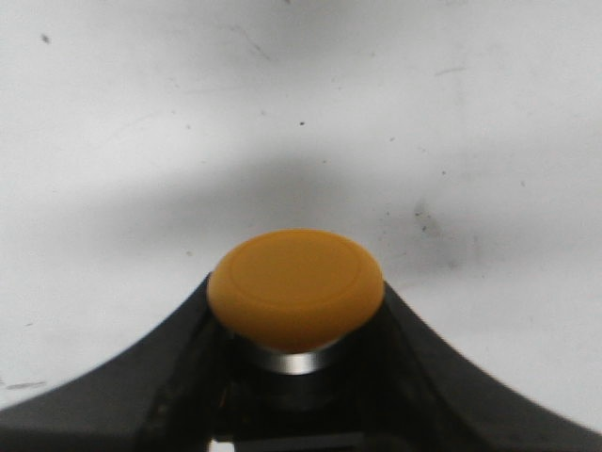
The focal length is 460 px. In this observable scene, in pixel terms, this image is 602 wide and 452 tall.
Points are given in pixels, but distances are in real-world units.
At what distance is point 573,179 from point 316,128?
9.4 centimetres

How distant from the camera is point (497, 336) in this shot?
0.612 ft

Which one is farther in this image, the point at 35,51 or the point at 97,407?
the point at 35,51

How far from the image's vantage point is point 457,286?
179 millimetres

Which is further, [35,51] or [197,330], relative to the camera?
[35,51]

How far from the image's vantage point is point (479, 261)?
17.6 centimetres

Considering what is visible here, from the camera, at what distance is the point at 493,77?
0.508ft

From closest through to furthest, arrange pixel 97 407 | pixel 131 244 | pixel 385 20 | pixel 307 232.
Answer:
pixel 97 407, pixel 307 232, pixel 385 20, pixel 131 244

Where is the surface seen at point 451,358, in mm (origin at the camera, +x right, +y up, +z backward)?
(26, -26, -80)

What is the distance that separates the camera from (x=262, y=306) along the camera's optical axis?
92 mm

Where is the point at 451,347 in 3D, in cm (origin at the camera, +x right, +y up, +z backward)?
(2.7, -2.6, -8.5)

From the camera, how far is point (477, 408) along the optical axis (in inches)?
2.53

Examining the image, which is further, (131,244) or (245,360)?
(131,244)

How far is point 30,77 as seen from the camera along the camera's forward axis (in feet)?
0.49

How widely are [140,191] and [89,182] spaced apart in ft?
0.06

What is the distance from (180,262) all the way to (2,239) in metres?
0.06

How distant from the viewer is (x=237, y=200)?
166 mm

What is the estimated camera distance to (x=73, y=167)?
16.0 cm

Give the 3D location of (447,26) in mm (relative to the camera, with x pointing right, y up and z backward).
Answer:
(47, 57, -149)

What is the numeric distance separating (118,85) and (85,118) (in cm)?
1.6

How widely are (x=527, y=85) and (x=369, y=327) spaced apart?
107 millimetres

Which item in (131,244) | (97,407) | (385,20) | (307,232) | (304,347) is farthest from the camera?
(131,244)
